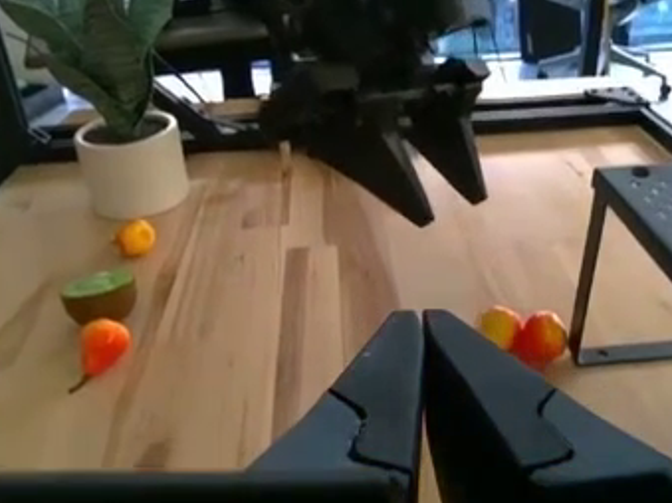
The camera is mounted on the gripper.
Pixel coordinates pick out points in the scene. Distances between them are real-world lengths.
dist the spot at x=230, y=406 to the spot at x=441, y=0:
27 cm
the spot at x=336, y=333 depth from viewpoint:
46 cm
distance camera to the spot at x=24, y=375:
44 cm
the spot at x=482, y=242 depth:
54 cm
